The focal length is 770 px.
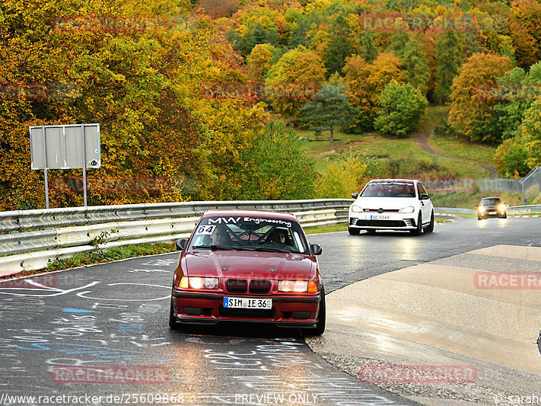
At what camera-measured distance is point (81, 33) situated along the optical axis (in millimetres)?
30806

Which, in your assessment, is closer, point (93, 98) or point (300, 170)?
point (93, 98)

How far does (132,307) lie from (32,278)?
3075mm

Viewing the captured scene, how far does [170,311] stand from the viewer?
8735 mm

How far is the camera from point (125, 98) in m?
33.0

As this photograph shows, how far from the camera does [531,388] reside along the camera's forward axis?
6796mm

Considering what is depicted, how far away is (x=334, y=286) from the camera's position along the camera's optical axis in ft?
39.7

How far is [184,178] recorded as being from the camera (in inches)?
1586

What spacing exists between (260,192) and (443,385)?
4565 centimetres

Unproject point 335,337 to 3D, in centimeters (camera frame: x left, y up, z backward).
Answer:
(-70, -146, -842)

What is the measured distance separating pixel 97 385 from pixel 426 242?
608 inches

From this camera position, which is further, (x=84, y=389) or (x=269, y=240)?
(x=269, y=240)

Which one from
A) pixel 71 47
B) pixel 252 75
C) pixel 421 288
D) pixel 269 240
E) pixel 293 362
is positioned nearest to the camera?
pixel 293 362

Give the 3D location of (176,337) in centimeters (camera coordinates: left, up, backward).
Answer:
(96, -138, -794)

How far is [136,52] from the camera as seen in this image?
3295 cm

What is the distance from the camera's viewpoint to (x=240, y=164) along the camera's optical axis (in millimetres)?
50266

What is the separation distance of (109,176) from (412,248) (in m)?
15.7

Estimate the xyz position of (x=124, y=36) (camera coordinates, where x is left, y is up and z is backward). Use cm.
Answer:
(630, 719, -3342)

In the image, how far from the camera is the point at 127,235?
16460mm

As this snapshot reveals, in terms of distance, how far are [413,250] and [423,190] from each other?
6.65 m

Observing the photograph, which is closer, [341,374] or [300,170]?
[341,374]

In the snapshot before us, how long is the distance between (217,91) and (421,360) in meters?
44.1

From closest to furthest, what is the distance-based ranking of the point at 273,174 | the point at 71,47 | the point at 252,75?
the point at 71,47 → the point at 273,174 → the point at 252,75
